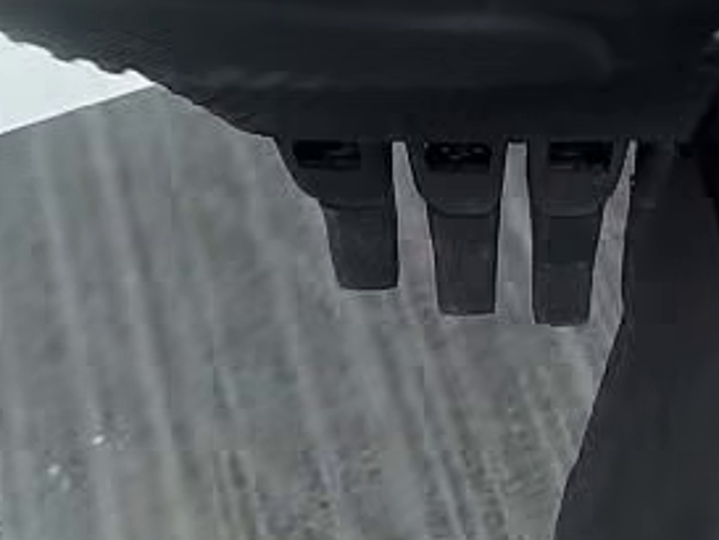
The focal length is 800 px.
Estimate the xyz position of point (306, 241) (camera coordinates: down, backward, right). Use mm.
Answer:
(-22, -649, -38)

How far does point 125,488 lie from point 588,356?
0.341 meters

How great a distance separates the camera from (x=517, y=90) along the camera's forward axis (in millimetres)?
74

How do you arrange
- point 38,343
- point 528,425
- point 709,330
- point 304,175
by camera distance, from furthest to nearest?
point 38,343 → point 528,425 → point 304,175 → point 709,330

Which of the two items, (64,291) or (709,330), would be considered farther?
(64,291)

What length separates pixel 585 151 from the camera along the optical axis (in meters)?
0.098

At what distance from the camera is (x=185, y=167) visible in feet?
2.295

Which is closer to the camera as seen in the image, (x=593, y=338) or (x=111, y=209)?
(x=593, y=338)

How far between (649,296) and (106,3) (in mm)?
49

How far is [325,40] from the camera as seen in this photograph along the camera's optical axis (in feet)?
0.211

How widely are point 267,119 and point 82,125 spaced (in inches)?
27.38

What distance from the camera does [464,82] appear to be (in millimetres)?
69

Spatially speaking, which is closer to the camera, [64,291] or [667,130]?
[667,130]

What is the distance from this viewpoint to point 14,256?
70.8 cm

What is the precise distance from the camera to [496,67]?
2.56 inches

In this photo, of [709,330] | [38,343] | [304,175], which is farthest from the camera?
[38,343]

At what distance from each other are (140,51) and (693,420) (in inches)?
2.14

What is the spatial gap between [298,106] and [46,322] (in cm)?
64.1

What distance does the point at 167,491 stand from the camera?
608 millimetres

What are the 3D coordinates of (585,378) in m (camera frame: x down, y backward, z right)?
(0.079, -0.554, 0.161)

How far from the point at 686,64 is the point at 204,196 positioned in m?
0.640

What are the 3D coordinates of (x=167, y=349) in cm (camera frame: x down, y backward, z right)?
(6.0, -64.6, -13.8)

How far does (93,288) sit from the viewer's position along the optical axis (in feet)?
2.232
